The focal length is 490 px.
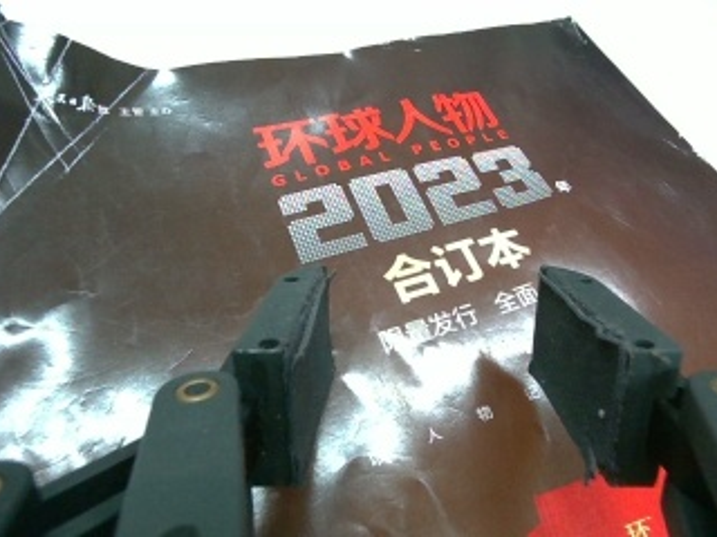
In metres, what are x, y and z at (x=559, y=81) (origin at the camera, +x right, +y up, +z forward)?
(0.075, 0.070, 0.176)

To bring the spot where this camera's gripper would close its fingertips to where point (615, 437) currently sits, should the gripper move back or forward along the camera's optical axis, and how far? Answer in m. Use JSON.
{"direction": "back", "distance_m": 0.046}

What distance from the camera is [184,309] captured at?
0.373 feet

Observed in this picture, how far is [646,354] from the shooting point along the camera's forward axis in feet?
0.203

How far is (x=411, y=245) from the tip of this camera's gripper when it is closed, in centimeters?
2.2

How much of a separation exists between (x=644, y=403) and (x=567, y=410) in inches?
0.71

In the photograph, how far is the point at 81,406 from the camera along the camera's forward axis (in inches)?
3.92

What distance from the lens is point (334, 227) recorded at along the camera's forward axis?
0.130m

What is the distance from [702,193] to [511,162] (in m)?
0.067

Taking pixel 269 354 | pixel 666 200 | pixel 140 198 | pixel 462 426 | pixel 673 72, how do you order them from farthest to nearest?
pixel 673 72
pixel 666 200
pixel 140 198
pixel 462 426
pixel 269 354

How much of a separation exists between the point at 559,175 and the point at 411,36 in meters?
0.083

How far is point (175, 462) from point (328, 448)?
50 millimetres

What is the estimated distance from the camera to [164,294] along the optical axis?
0.115 m

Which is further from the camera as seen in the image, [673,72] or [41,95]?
[673,72]

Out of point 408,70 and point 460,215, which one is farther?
point 408,70

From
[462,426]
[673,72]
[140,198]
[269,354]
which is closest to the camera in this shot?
[269,354]

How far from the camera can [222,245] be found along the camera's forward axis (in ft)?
0.407

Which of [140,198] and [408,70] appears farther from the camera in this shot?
[408,70]

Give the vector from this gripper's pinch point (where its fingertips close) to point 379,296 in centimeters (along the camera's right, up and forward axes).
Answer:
(-1.3, 0.1, 0.8)

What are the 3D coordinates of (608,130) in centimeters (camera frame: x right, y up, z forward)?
(8.8, 4.9, 16.4)

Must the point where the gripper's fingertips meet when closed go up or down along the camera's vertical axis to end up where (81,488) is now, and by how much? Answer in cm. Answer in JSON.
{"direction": "down", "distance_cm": 2.0}

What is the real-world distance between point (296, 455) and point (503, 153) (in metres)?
0.116

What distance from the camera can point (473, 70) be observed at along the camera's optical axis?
17.3 cm

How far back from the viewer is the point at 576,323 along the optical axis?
76 millimetres

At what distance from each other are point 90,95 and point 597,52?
18.4 centimetres

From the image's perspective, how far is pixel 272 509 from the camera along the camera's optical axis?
9.2cm

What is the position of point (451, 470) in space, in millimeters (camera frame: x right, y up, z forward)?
(19, -42, 100)
